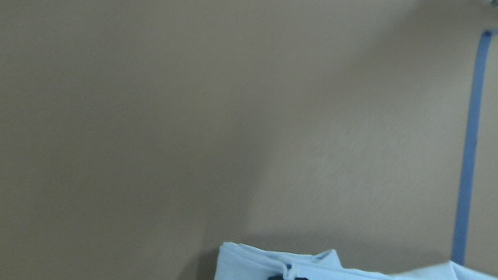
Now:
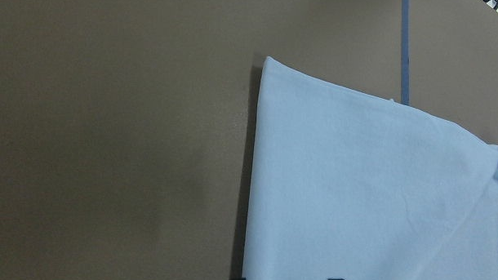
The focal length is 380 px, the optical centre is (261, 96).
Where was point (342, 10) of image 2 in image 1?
[381, 77]
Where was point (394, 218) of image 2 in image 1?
out of view
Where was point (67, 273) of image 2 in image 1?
out of view
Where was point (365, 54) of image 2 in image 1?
[409, 133]
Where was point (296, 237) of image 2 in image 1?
out of view
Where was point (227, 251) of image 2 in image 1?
out of view
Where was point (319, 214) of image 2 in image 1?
out of view
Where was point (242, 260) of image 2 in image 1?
out of view
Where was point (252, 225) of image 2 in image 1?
out of view
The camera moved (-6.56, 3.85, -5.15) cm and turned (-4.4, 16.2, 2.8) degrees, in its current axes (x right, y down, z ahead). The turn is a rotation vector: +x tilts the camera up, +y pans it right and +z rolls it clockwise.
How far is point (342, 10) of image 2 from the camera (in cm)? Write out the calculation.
Same point in image 1: (381, 77)
Lens distortion: small
Corrected for the turn = (381, 77) rotated by (4.4, -16.2, -2.8) degrees = (269, 46)
Parallax in x = 269 - 342 = -73 px
Pixels from centre = 269 - 261 = 8 px
Depth = (focal length * move right - pixels from centre * move ahead) / parallax = (380 * (-6.56) - 8 * (-5.15)) / (-73) = (-2492.8 - (-41.2)) / (-73) = -2451.6 / (-73) = 33.6 cm
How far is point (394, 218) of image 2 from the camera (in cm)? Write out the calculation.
Same point in image 1: out of view, so can't triangulate
Depth by eye ~ 28.7 cm
